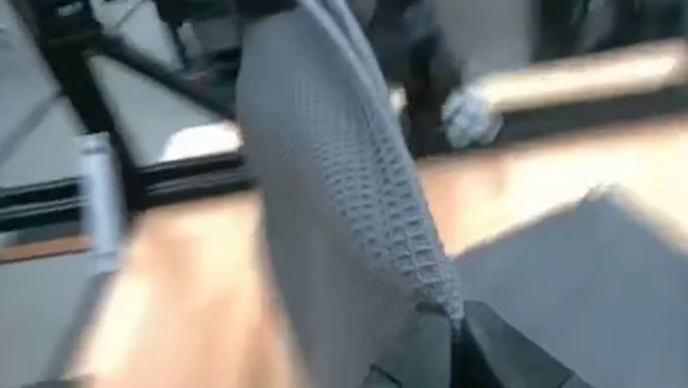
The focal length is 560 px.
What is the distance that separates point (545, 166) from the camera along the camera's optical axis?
2.093 feet

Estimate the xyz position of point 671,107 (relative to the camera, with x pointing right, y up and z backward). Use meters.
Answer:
(0.405, 0.108, -0.657)

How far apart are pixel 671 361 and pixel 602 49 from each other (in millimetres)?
2057

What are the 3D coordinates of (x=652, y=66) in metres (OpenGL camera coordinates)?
(0.441, 0.183, -0.765)

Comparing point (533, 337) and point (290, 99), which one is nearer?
point (290, 99)

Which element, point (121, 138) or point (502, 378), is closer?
point (502, 378)

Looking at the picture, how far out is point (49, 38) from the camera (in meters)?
0.585

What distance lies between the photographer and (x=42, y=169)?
2.543 metres

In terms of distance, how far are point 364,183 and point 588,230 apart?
1.506ft

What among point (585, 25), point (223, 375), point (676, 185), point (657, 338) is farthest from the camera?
point (585, 25)

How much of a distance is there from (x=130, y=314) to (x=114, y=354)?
0.161 ft

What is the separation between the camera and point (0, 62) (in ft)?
12.360

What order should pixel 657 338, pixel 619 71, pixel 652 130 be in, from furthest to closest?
pixel 619 71, pixel 652 130, pixel 657 338

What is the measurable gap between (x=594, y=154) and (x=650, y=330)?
277 mm

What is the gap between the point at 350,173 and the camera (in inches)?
5.30

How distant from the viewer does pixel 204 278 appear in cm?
59.1

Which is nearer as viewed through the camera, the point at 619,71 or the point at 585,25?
the point at 619,71

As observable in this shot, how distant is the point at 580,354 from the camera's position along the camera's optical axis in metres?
0.414

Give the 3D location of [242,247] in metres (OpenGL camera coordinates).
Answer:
(-0.109, -0.059, -0.620)

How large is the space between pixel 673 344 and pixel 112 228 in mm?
568

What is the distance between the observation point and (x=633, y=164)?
1.998 feet

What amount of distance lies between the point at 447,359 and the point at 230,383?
43.3 cm

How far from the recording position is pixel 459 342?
3.40 inches
